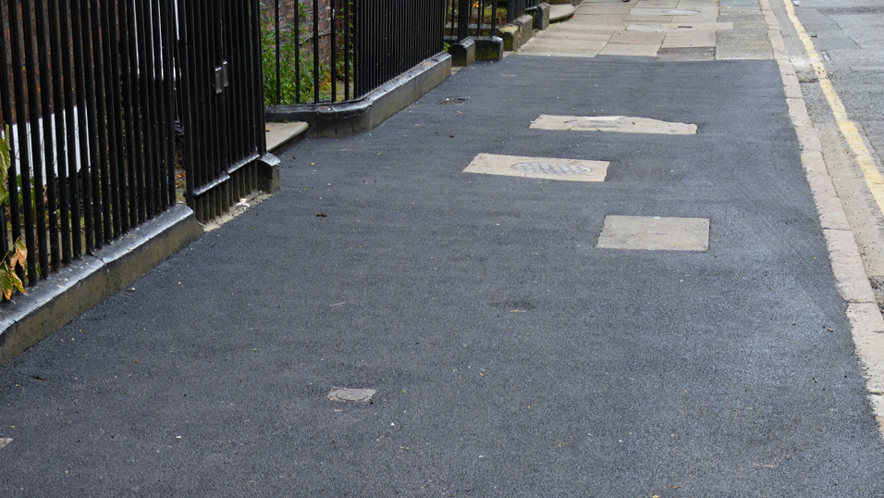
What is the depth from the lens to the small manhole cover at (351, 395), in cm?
406.6
